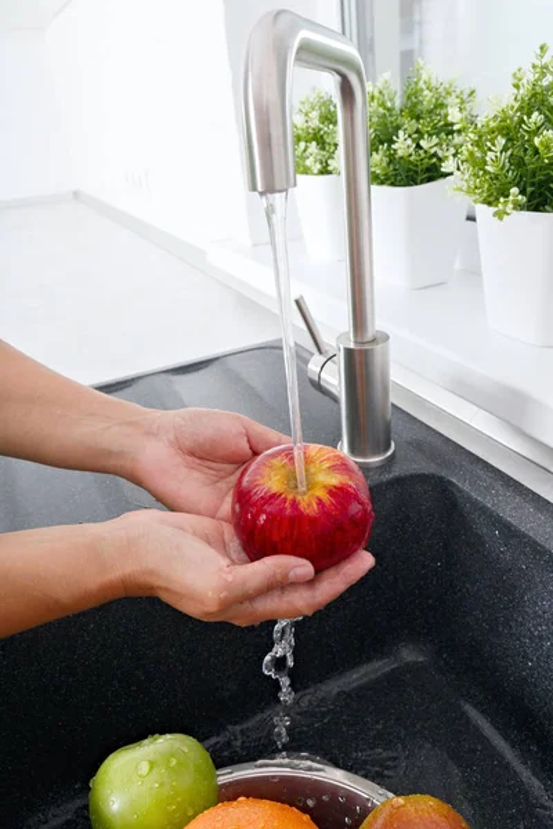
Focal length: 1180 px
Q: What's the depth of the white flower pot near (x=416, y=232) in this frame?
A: ~104.5 centimeters.
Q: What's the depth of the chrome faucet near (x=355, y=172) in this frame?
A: ~78.5 centimeters.
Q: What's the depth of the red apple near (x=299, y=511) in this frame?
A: ~72.5 centimeters.
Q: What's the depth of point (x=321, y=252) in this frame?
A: ~124.5 centimeters.
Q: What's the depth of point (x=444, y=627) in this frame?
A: ~89.8 centimeters.
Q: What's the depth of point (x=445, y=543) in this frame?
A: ~87.6 centimeters.
